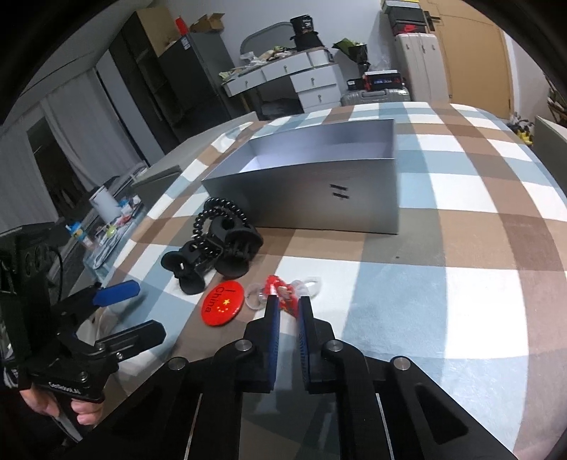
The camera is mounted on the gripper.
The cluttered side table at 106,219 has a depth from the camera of 0.90 m.
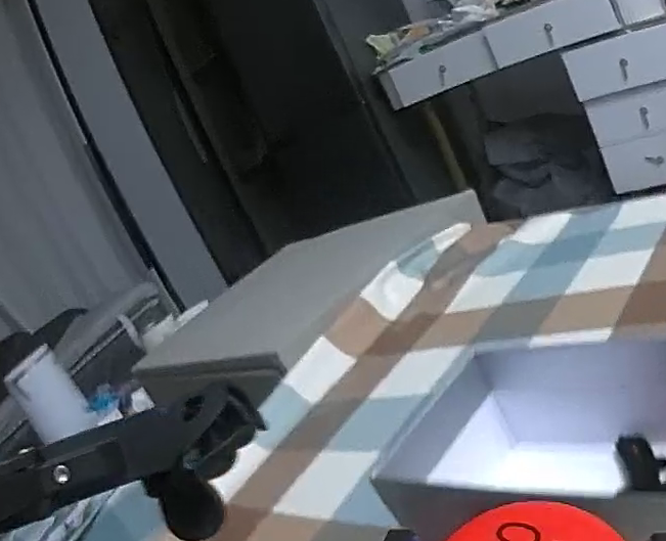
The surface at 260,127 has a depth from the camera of 2.46 m.
